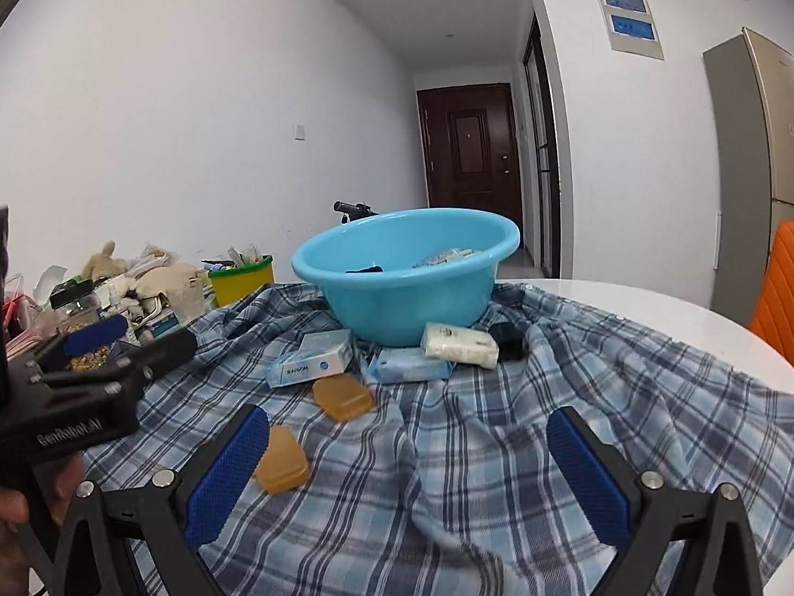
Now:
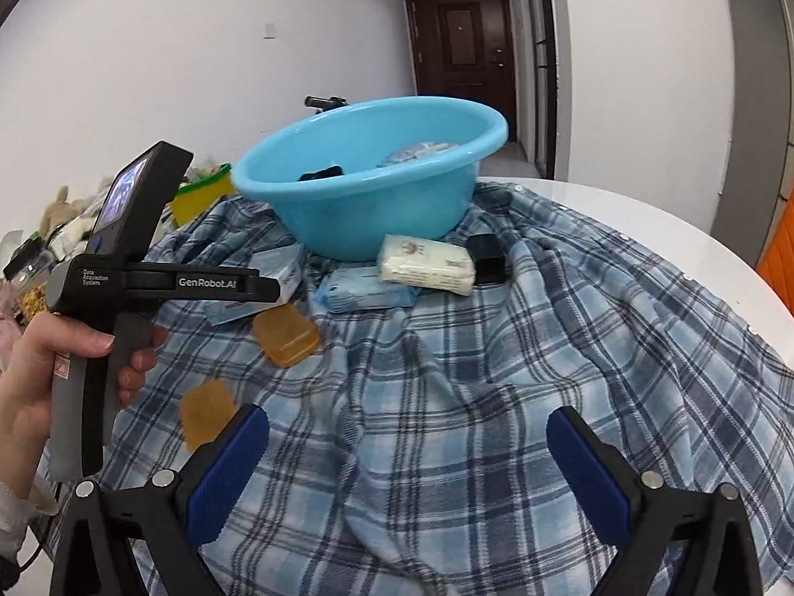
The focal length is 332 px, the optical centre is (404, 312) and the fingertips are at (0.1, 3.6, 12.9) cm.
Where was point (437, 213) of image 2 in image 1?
[465, 307]
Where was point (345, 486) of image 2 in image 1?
[412, 494]
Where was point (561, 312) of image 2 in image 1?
[568, 375]
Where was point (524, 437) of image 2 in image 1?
[547, 459]
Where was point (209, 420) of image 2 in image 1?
[274, 464]
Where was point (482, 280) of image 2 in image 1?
[503, 357]
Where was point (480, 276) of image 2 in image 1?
[502, 355]
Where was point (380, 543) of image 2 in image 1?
[443, 535]
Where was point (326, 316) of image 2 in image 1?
[378, 384]
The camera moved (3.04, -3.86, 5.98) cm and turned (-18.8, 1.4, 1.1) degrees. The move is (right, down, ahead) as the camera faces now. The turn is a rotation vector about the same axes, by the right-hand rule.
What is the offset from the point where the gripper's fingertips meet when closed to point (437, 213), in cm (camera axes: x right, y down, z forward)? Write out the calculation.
Match in image 1: (465, 307)
Lens distortion: small
Corrected for the turn = (465, 307) rotated by (18.8, -1.4, -1.1) degrees = (459, 192)
Disparity in x = 459 − 437 = 22 px
Pixels from centre = 459 − 404 = 55 px
Depth = (focal length × move right − pixels from centre × move ahead) / disparity = (332 × 3.04 − 55 × 5.98) / 22 = (1009.28 − 328.9) / 22 = 680.38 / 22 = 30.9 cm
Right of the camera ≈ 3.2 cm
Down from the camera ≈ -9.5 cm
Offset = (right, down, depth) − fingertips = (3.2, -9.5, 30.9) − (0.1, 3.6, 12.9) = (3.1, -13.1, 18.0) cm
Between the fingers? no
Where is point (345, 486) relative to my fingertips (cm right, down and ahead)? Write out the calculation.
Match in image 1: (412, 494)
Lens distortion: large, but it mostly cancels out here
Corrected for the turn = (412, 494) rotated by (18.8, -1.4, -1.1) degrees = (406, 370)
Disparity in y = 370 − 486 = -116 px
Pixels from centre = 370 − 312 = 58 px
Depth = (focal length × move down − pixels from centre × move ahead) / disparity = (332 × (-3.86) − 58 × 5.98) / (-116) = (-1281.52 − 346.84) / (-116) = -1628.36 / (-116) = 14.0 cm
Right of the camera ≈ -2.8 cm
Down from the camera ≈ 8.2 cm
Offset = (right, down, depth) − fingertips = (-2.8, 8.2, 14.0) − (0.1, 3.6, 12.9) = (-2.9, 4.6, 1.1) cm
Between the fingers? no
